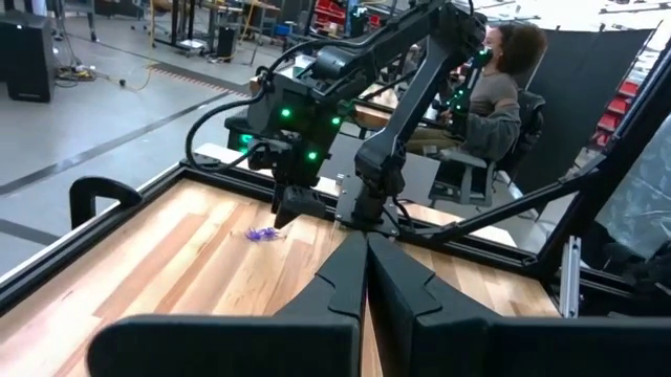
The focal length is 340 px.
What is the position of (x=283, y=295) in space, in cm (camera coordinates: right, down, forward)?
(-7.3, 14.1, 45.6)

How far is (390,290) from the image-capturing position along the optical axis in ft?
0.24

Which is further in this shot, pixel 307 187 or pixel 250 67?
pixel 250 67

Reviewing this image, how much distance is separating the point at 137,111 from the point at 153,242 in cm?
309.4

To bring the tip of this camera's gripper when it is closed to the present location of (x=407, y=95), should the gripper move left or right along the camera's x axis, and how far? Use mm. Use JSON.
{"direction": "right", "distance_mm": 111}

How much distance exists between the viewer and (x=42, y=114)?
8.403ft

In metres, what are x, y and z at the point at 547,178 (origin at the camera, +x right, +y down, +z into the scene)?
(1.993, -0.120, 3.192)

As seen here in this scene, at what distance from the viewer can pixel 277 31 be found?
5.21 meters

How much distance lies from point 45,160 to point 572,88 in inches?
164.35

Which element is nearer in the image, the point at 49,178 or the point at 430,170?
the point at 430,170

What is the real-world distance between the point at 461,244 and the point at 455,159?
112.8cm

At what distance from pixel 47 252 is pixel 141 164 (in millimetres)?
2170

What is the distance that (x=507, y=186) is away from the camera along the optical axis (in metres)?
3.69

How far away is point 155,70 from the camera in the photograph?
4269 millimetres

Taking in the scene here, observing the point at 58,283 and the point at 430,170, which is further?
the point at 430,170

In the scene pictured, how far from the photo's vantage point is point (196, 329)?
3.4 cm

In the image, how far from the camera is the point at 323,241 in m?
0.59

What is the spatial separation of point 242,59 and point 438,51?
553.4 cm

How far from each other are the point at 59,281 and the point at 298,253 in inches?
11.88

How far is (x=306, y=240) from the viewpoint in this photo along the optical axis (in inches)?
22.86

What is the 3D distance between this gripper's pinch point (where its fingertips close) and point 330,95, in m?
0.36

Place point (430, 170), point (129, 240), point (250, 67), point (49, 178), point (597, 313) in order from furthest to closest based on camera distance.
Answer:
point (250, 67) > point (49, 178) > point (430, 170) > point (597, 313) > point (129, 240)

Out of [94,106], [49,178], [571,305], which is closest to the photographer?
[571,305]

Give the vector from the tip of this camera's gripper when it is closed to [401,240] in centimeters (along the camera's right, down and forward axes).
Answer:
(11.2, 7.6, 54.3)

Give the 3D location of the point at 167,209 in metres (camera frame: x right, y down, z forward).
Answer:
(-0.278, 0.031, 0.551)

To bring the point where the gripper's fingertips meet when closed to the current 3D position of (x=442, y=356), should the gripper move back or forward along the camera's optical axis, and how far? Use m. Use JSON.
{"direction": "back", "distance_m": 0.060}

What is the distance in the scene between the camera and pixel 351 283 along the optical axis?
70mm
